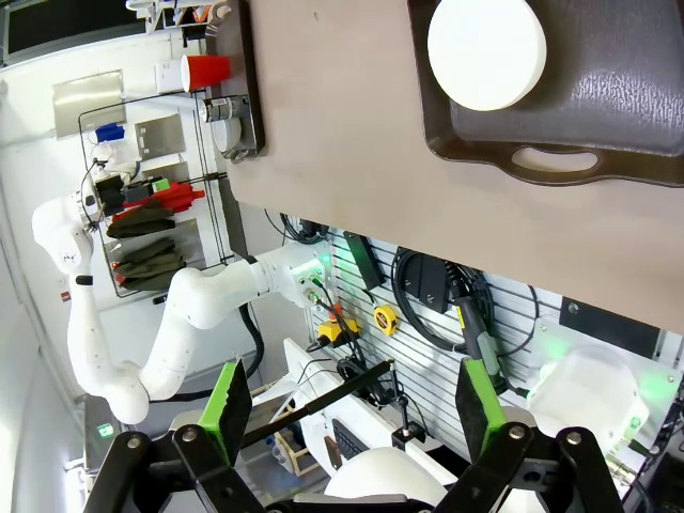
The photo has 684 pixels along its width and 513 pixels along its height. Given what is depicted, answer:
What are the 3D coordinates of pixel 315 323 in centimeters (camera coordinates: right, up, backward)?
(-9.3, -17.4, -113.8)

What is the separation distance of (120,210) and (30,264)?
3.558m

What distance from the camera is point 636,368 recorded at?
0.387 meters

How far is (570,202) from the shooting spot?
0.995ft

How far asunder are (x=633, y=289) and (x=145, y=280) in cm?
437.0

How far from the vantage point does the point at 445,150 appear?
0.380m

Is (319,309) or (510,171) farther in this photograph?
(319,309)

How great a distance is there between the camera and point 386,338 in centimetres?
90.5

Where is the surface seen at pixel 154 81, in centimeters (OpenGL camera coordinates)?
(-184.9, 175.3, -312.1)

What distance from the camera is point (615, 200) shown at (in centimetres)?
26.5

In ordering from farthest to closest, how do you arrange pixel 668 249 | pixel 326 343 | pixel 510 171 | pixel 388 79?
pixel 326 343
pixel 388 79
pixel 510 171
pixel 668 249

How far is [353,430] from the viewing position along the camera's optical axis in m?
1.052

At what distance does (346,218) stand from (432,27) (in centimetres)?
36.1

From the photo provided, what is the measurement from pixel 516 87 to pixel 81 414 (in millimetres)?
4942

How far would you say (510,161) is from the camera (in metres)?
0.320

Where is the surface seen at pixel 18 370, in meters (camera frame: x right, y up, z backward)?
(-3.008, -0.967, -2.539)

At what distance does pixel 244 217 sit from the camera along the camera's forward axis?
3981 mm

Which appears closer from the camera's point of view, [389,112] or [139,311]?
[389,112]

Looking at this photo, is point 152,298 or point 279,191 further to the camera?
point 152,298

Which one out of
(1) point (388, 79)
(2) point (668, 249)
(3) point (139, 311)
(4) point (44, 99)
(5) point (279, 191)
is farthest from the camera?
(3) point (139, 311)

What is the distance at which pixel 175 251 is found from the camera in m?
4.094

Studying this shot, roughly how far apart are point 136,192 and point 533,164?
772 mm

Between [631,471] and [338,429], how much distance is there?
0.905 metres
